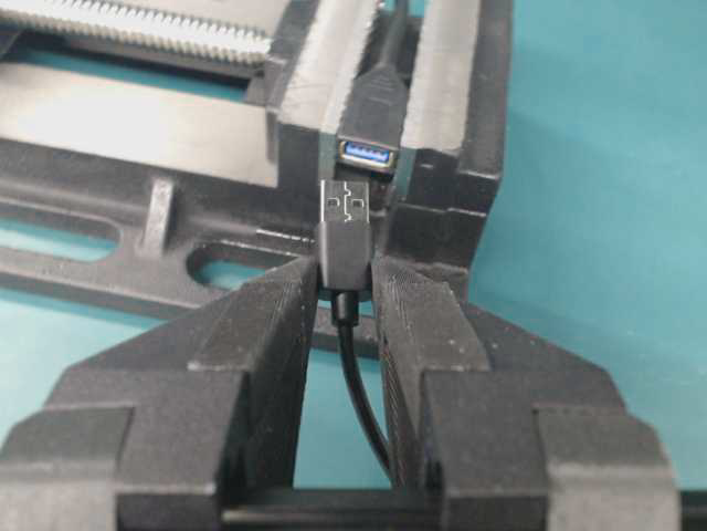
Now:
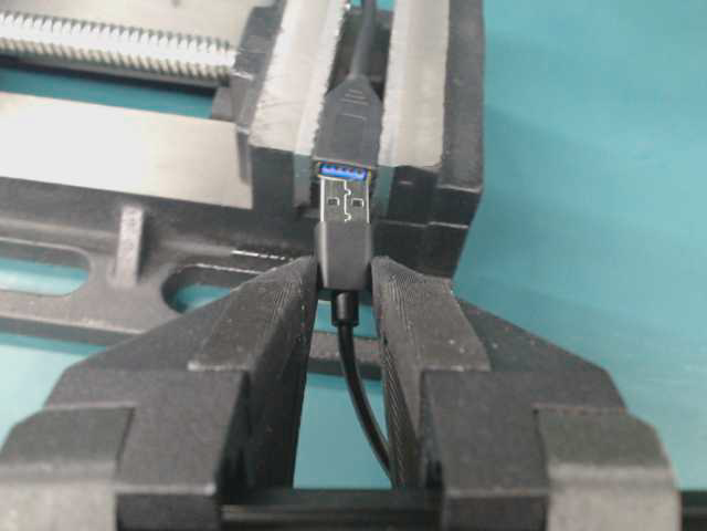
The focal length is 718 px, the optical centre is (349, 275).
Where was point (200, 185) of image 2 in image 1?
[229, 163]
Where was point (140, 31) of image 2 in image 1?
[182, 17]
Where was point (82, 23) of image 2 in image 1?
[127, 7]
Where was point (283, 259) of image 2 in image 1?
[304, 240]
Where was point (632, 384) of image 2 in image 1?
[644, 382]
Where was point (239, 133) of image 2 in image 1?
[269, 113]
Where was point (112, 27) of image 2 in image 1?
[155, 11]
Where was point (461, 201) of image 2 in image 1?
[479, 188]
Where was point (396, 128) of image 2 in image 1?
[420, 114]
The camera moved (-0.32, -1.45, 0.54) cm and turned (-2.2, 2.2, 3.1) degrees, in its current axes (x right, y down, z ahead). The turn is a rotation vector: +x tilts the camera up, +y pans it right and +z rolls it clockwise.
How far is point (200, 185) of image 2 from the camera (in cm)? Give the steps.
Match in image 1: (229, 163)
Lens distortion: small
Corrected for the turn = (229, 163) rotated by (2.2, -2.2, -3.1) degrees = (193, 141)
Parallax in y = 141 - 185 = -44 px
Pixels from centre = 141 - 275 = -134 px
Depth = (focal length * move down - pixels from centre * move ahead) / parallax = (718 * (-1.45) - (-134) * 0.54) / (-44) = (-1041.1 - (-72.36)) / (-44) = -968.74 / (-44) = 22.0 cm
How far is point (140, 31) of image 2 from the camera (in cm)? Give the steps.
Match in image 1: (182, 17)
Lens distortion: small
Corrected for the turn = (182, 17) rotated by (2.2, -2.2, -3.1) degrees = (135, -7)
Parallax in y = -7 - 31 = -38 px
Pixels from centre = -7 - 275 = -282 px
Depth = (focal length * move down - pixels from centre * move ahead) / parallax = (718 * (-1.45) - (-282) * 0.54) / (-38) = (-1041.1 - (-152.28)) / (-38) = -888.82 / (-38) = 23.4 cm
